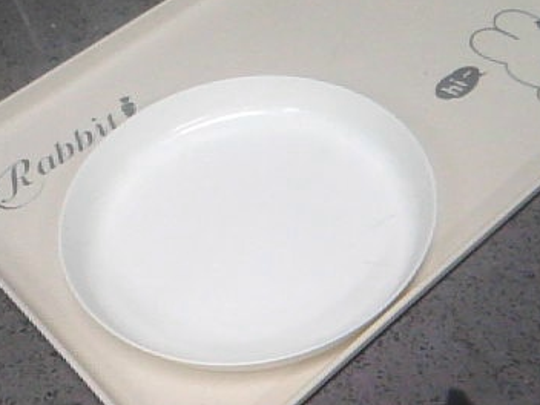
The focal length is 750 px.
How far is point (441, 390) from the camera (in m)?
0.320
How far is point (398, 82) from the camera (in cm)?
43.0
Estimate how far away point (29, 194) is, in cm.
41.3
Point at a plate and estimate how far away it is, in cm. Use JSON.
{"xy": [250, 218], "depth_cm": 37.9}
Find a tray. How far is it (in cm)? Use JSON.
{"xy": [510, 60], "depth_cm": 42.9}
